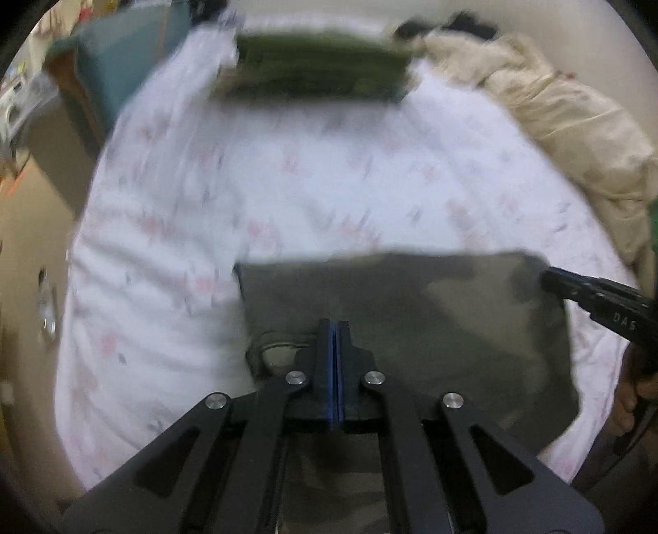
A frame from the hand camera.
> In terms of distance to the camera, which is greater: the floral white bed sheet @ (287, 185) or pixel (199, 222)? Return JSON.
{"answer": "floral white bed sheet @ (287, 185)"}
> between pixel (293, 128) and pixel (371, 276) which is further from camera
Return JSON.
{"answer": "pixel (293, 128)"}
> Answer this for the image: pixel (539, 205) closer to the camera than pixel (154, 291)? Return JSON.
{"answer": false}
> distance from pixel (218, 139) to pixel (539, 205) (centimeters)? Return JSON.
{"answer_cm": 51.1}
> Estimate the distance from the camera to pixel (218, 139). (in centimeters) Return JSON.
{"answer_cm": 26.8}
